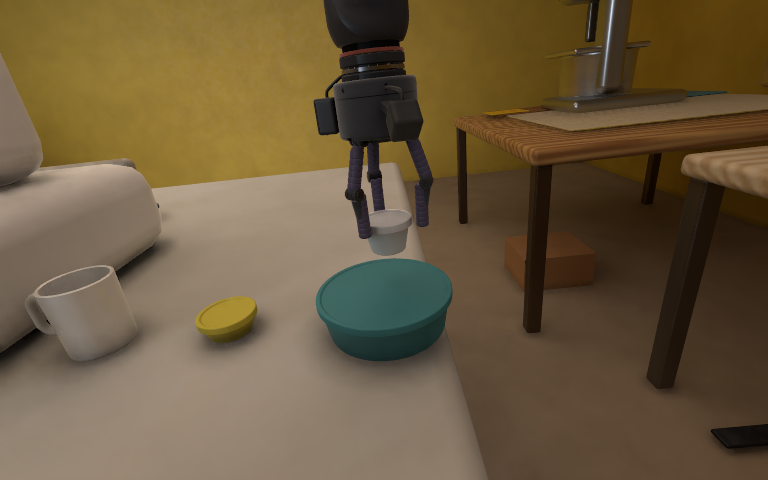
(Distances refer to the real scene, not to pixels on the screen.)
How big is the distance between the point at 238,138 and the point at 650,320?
393.6cm

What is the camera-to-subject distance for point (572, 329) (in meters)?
1.561

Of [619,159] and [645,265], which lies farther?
[619,159]

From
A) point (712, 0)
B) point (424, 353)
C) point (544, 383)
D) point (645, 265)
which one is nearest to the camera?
point (424, 353)

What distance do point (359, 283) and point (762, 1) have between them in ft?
10.171

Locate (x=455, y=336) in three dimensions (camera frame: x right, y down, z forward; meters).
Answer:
(0.312, 0.421, 1.600)

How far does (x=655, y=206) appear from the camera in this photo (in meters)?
2.731

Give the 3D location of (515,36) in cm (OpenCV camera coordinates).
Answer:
(131.8, -204.0, 367.8)

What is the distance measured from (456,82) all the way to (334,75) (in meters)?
1.269

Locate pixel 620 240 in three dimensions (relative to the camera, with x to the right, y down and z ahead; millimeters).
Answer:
(1469, 3, 2279)

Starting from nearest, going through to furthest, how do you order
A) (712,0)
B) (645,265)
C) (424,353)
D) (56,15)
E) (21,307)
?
(424,353)
(21,307)
(645,265)
(712,0)
(56,15)

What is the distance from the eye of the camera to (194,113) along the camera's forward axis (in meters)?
3.899

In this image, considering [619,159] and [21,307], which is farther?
[619,159]

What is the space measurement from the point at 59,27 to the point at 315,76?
249.2 cm

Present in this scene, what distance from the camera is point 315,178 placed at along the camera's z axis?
129.6 cm

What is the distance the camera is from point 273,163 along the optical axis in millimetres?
4118

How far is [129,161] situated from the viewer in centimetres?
79.0

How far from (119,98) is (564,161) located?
4412 millimetres

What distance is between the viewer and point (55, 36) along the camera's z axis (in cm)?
360.1

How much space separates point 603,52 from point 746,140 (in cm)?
98.2

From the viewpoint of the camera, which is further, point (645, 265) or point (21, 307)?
point (645, 265)

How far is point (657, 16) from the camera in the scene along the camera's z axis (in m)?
2.889

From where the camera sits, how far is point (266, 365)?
0.412 metres
